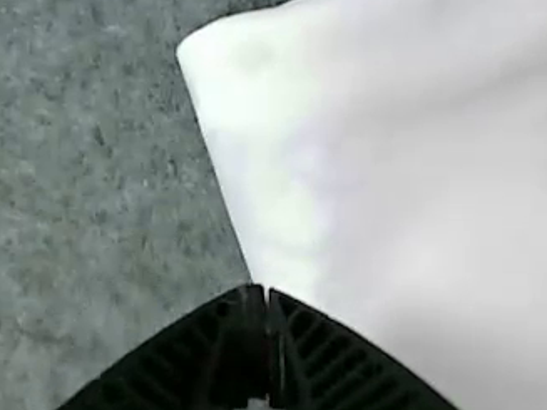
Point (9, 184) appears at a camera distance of 19.3 centimeters.
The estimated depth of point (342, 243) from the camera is 18.7 centimeters.
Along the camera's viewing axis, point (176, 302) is 19.8 centimeters out.
